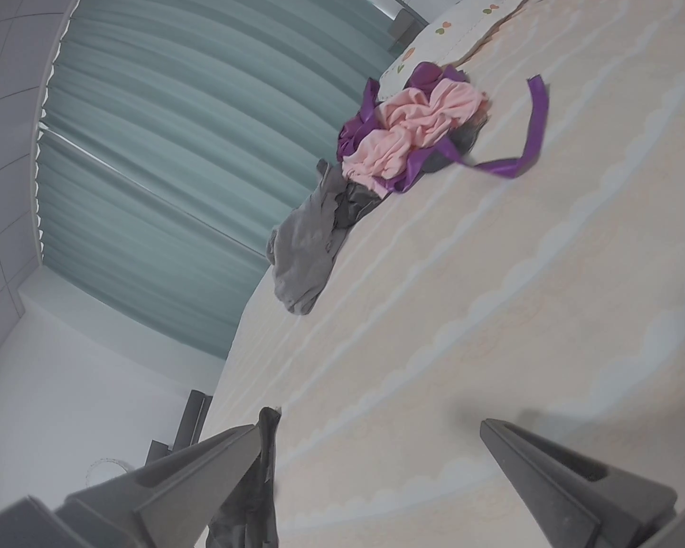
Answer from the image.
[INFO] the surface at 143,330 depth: 2.25 m
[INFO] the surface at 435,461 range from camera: 0.10 m
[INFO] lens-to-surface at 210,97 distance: 1.23 m
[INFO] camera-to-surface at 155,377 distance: 2.06 m
